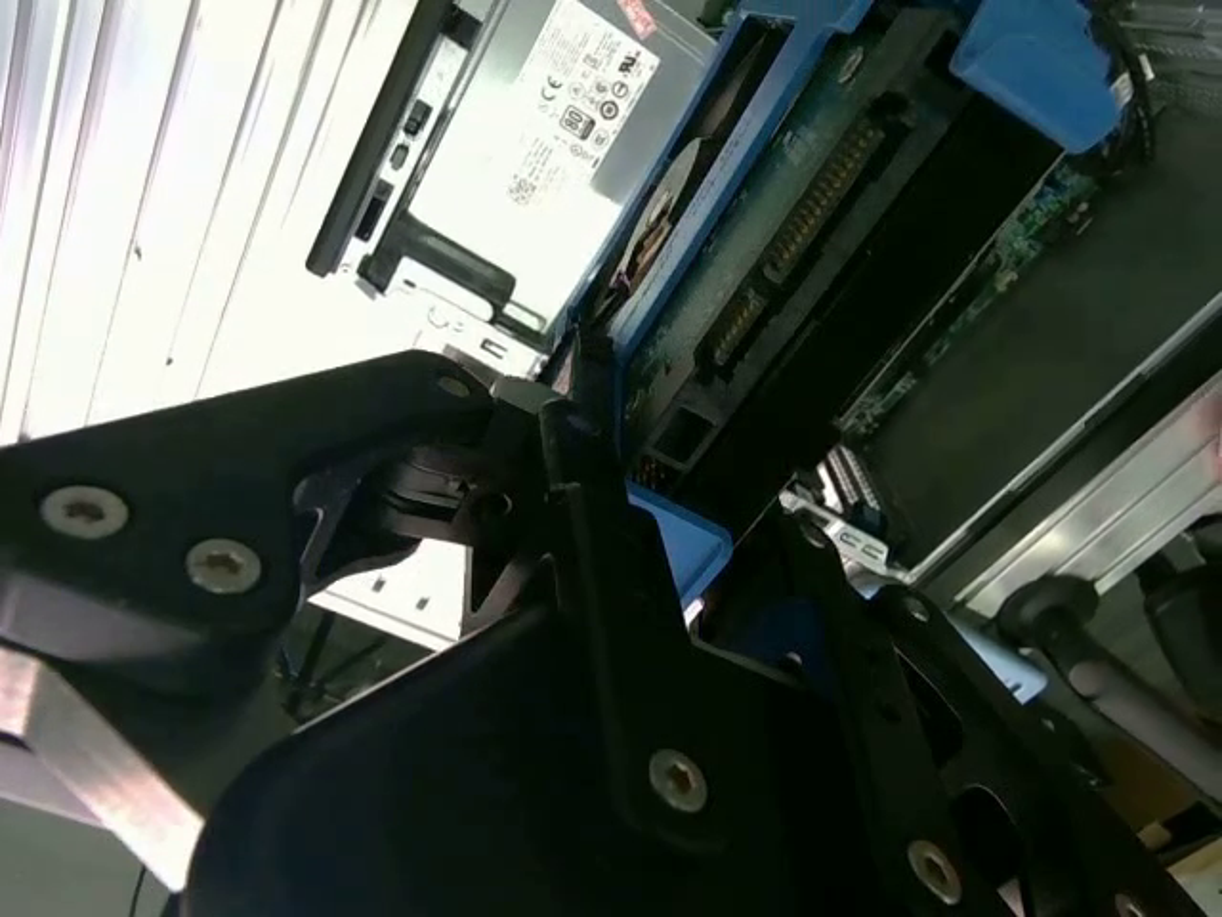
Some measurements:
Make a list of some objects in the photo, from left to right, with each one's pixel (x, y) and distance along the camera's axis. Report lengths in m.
1. green circuit board: [820, 119]; 0.113 m
2. green circuit board: [1060, 205]; 0.442 m

